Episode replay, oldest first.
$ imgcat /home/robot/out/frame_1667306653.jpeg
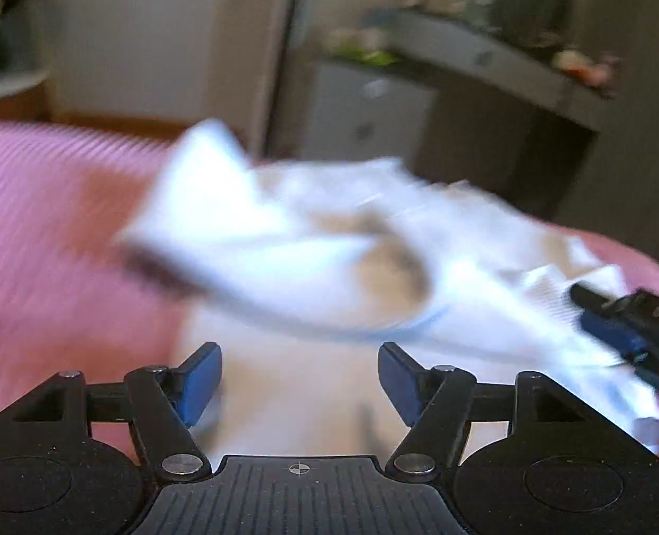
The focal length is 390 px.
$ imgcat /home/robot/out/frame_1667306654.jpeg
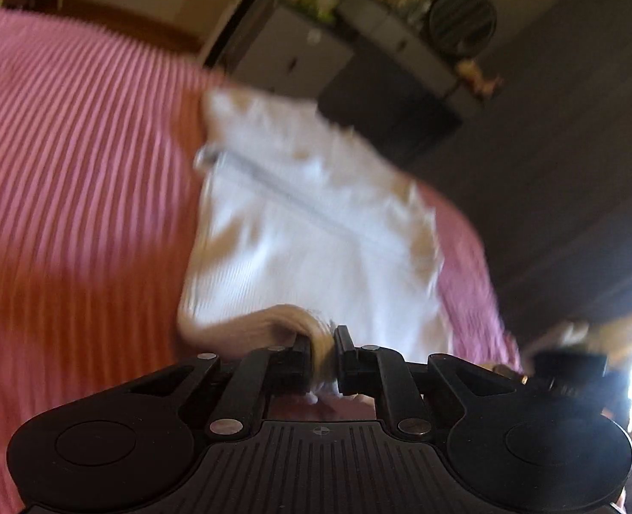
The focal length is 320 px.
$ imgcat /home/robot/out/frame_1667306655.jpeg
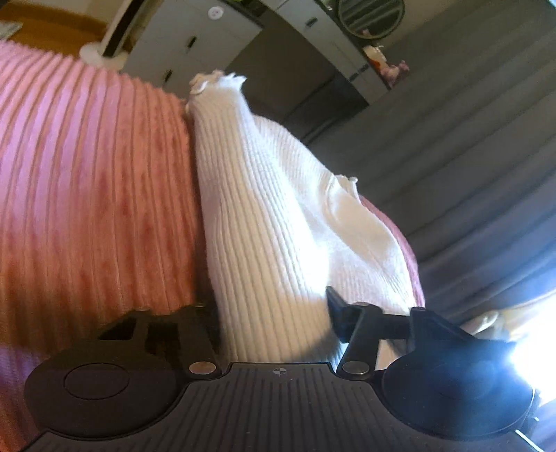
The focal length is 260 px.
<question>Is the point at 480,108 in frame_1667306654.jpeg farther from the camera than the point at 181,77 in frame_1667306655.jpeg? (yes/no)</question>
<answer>Yes.</answer>
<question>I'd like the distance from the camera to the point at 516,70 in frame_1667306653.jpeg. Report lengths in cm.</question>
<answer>111.7</answer>
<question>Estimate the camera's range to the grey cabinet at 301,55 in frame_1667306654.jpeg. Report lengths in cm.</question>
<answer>115.3</answer>
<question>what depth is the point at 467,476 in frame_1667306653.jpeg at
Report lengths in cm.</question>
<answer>5.8</answer>
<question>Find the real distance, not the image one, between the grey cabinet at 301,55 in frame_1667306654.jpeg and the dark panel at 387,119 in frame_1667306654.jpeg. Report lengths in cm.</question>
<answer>91.7</answer>
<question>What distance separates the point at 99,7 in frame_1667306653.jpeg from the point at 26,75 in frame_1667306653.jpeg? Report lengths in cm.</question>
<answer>44.9</answer>
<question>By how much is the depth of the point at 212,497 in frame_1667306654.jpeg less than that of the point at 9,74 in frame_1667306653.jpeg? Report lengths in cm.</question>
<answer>112.2</answer>
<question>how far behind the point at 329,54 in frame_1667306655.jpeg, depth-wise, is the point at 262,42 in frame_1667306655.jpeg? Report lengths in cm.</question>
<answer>20.0</answer>
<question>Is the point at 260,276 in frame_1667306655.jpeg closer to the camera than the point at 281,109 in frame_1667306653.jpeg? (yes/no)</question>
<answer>Yes.</answer>
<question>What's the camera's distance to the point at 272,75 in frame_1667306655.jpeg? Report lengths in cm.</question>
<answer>136.7</answer>
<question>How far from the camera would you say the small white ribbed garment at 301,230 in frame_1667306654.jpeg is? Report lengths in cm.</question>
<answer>36.9</answer>
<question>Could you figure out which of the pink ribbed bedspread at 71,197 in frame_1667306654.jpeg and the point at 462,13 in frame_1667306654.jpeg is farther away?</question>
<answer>point at 462,13 in frame_1667306654.jpeg</answer>
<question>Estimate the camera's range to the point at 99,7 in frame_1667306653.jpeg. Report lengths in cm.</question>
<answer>118.8</answer>
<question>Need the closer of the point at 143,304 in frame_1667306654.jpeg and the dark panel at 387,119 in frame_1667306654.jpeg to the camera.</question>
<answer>point at 143,304 in frame_1667306654.jpeg</answer>
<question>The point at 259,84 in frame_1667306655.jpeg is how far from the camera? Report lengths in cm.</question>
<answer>141.4</answer>
